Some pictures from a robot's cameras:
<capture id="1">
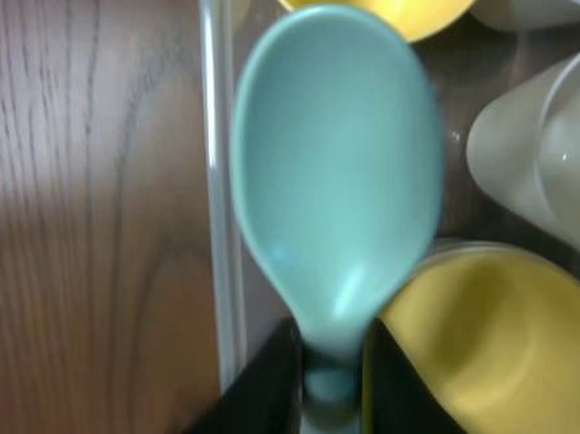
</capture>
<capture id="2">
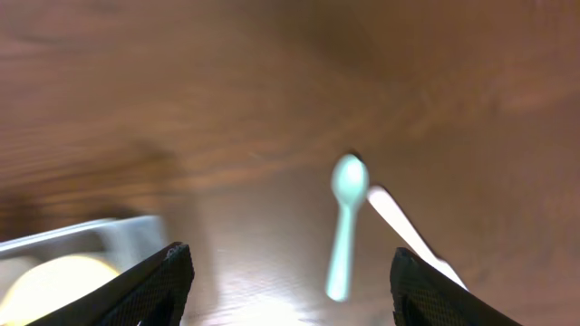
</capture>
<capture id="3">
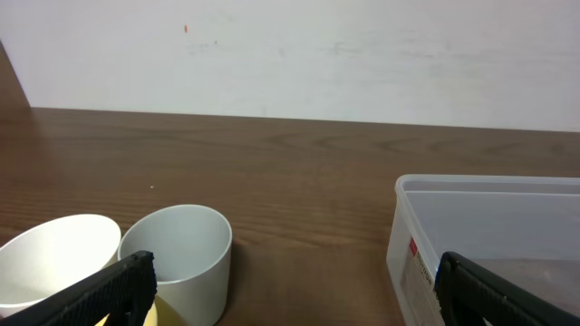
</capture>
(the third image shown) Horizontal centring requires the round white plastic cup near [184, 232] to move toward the right.
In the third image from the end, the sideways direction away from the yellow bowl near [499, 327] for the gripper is left.
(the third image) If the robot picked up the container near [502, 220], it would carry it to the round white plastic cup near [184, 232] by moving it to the left in the frame.
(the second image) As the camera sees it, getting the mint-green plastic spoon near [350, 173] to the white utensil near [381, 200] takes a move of 3.3 cm to the right, 3.0 cm down and 0.2 cm back.
